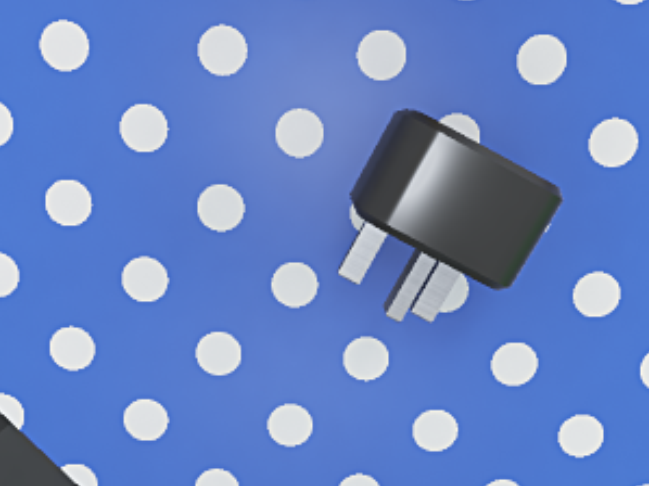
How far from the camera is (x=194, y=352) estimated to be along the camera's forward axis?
0.216 meters

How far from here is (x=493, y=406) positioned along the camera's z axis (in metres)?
0.221

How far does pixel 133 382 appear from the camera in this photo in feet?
0.712

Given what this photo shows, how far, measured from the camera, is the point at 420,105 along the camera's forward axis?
0.205 meters

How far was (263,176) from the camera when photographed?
20.7 cm

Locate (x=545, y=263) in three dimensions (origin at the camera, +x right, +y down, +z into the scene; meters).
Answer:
(0.060, 0.006, 0.214)

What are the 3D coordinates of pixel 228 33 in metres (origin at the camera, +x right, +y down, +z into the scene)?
(-0.025, -0.054, 0.200)

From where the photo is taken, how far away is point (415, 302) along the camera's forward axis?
0.674 ft

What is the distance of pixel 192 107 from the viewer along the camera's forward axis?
203 millimetres

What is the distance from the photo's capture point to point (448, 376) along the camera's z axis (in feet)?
0.718

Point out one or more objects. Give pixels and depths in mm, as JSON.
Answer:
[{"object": "plug", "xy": [446, 213], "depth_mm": 176}]
